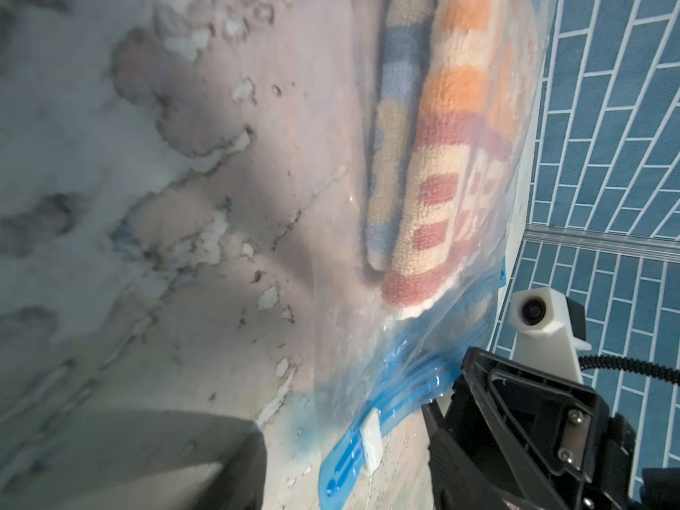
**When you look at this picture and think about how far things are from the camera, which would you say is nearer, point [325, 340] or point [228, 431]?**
point [228, 431]

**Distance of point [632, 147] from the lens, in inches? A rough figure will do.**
approx. 20 inches

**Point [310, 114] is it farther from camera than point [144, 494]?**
yes

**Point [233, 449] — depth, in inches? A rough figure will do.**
approx. 3 inches

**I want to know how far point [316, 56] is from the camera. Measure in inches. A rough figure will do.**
approx. 3 inches

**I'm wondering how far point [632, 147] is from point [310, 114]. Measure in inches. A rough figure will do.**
approx. 28 inches

